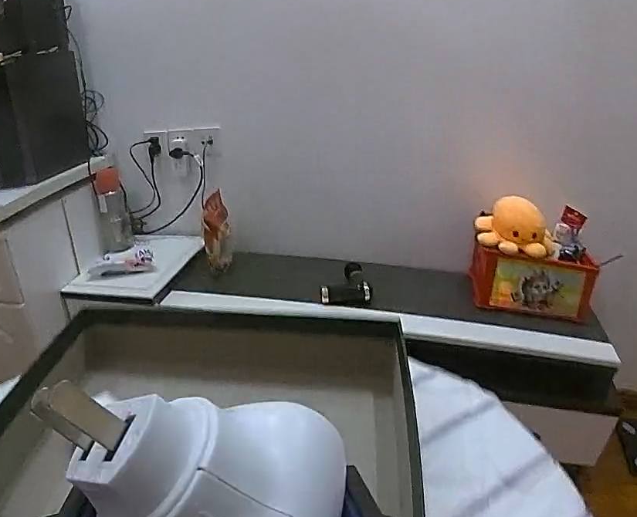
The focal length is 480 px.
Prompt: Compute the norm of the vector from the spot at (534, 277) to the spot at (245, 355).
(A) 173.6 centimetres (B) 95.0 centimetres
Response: (B) 95.0 centimetres

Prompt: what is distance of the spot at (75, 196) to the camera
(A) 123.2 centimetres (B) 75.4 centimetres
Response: (A) 123.2 centimetres

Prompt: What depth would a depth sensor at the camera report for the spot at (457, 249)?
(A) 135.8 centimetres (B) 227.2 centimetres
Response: (A) 135.8 centimetres

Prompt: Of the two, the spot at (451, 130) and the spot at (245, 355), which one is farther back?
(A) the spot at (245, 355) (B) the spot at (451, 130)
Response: (B) the spot at (451, 130)

